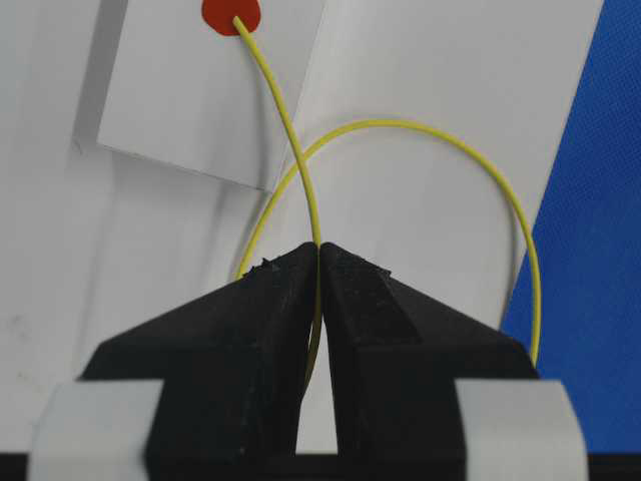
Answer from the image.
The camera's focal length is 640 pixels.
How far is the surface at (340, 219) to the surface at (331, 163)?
0.8 inches
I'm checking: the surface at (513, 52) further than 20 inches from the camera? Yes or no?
no
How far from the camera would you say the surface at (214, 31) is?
7.2 inches
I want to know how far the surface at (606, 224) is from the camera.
8.9 inches
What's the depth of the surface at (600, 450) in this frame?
9.5 inches
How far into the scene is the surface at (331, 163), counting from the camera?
8.3 inches
